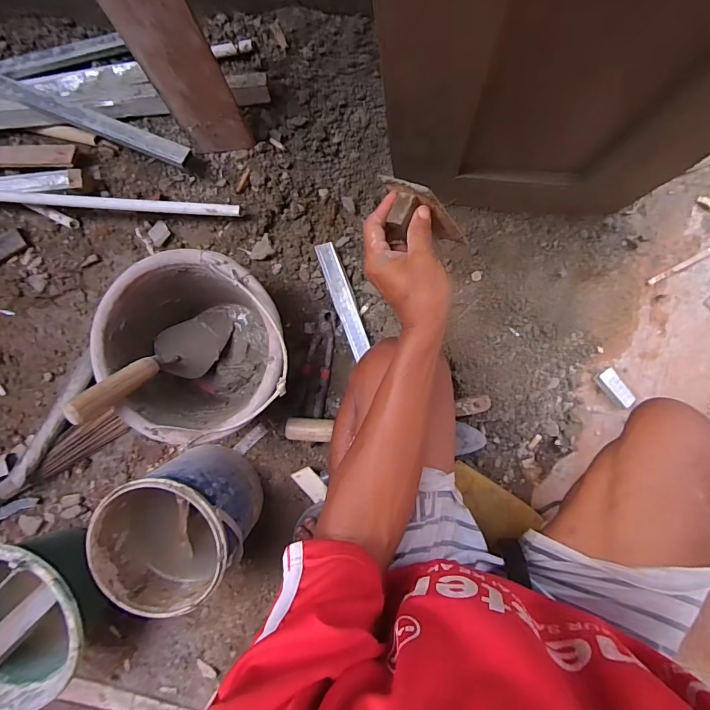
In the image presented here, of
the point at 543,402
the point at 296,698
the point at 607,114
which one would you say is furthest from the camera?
the point at 543,402

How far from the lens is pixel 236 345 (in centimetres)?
68.9

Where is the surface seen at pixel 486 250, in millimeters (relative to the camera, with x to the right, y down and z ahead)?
(222, -176, 707)

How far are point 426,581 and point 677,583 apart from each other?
288 mm

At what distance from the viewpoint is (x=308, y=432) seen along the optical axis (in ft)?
2.089

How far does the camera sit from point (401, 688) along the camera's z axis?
9.02 inches

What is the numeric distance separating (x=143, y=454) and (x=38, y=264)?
0.376 meters

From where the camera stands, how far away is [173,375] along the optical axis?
65.6cm

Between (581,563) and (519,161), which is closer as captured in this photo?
(581,563)

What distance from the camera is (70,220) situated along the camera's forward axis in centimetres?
71.2

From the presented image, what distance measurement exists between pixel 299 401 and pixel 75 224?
49.2cm

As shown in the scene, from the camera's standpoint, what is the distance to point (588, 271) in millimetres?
697

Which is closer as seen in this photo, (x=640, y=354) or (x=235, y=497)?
(x=235, y=497)

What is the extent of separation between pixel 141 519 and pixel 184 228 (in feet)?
1.512

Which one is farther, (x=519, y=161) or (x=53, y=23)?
(x=53, y=23)

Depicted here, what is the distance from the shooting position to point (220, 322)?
0.687 m

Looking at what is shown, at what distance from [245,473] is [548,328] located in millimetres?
549

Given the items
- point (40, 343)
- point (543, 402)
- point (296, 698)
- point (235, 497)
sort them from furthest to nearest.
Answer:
point (40, 343) → point (543, 402) → point (235, 497) → point (296, 698)

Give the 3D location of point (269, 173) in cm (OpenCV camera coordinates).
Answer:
(-13.4, -28.2, 65.5)

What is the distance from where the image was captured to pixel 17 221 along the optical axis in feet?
2.408

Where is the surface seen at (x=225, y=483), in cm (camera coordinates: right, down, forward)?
(-18.7, 18.6, 60.6)

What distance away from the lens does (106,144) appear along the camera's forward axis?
68.8 cm

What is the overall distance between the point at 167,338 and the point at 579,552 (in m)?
0.623
